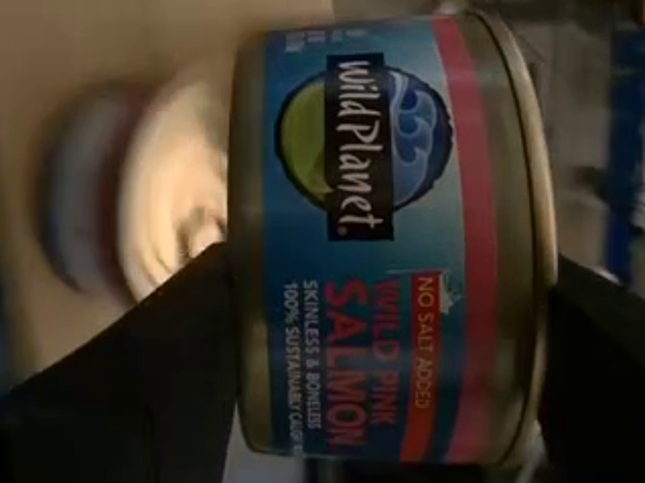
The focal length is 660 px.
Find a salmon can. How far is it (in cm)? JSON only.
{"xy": [394, 199], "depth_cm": 9.0}
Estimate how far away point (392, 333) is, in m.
0.089
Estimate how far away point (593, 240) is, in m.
4.669
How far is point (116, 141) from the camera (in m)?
0.185
